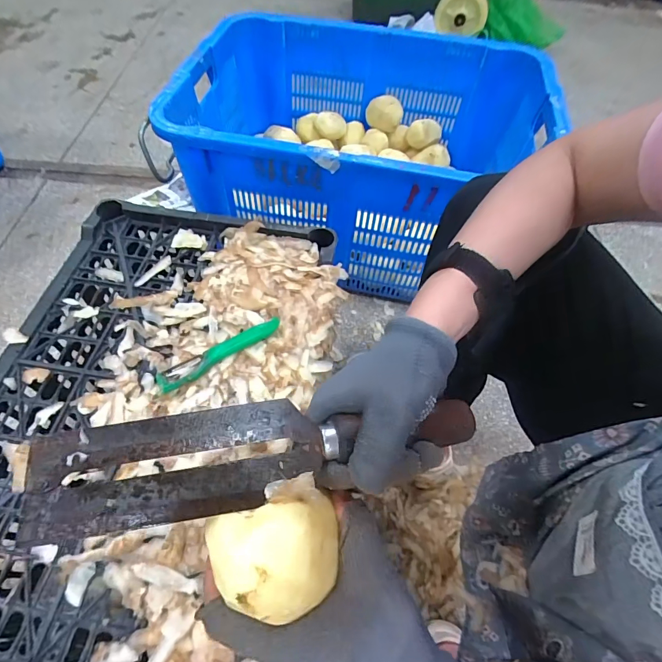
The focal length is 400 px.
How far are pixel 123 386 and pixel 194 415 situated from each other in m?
0.270

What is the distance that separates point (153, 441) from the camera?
20.8cm

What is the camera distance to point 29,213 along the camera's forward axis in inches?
37.33

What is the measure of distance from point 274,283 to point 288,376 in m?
0.135

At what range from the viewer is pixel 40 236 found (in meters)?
0.910

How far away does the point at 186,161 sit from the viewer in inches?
25.93

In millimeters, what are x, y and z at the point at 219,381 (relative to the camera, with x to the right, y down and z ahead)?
(-126, 56, 442)

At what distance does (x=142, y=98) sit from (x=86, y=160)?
0.278 meters

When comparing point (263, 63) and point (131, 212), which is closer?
point (131, 212)

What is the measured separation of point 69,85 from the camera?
122.9 cm

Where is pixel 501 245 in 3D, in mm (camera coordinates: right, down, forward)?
(123, -62, 294)

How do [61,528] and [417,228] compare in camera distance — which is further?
[417,228]

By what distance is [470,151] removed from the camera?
0.923 metres

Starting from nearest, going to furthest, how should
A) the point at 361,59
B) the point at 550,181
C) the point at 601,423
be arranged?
the point at 550,181 → the point at 601,423 → the point at 361,59

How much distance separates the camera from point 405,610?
0.200 meters

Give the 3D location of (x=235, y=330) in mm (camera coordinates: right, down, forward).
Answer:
(-120, 0, 492)

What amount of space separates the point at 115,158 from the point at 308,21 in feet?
2.095

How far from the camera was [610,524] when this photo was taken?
33.1cm

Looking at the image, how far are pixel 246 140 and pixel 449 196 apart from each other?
31.3cm

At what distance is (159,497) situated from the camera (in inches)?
7.63

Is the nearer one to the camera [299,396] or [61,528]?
[61,528]

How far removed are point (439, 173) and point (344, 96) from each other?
0.447 m

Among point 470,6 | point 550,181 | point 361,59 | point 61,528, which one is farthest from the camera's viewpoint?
point 470,6
